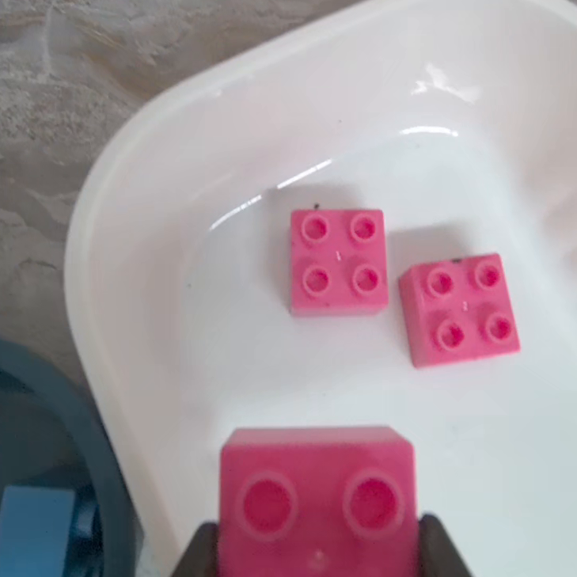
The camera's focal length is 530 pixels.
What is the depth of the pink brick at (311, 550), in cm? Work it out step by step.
Physical size: about 3.1 cm
Edges: (218, 551), (418, 549)
Size in pixels = sqrt((418 - 218)^2 + (551 - 549)^2) = 200 px
Distance = focal length * physical size / size in pixels = 530 * 3.1 / 200 = 8.2 cm
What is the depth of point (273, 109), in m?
0.160
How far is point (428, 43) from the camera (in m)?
0.166
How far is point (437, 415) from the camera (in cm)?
18.6
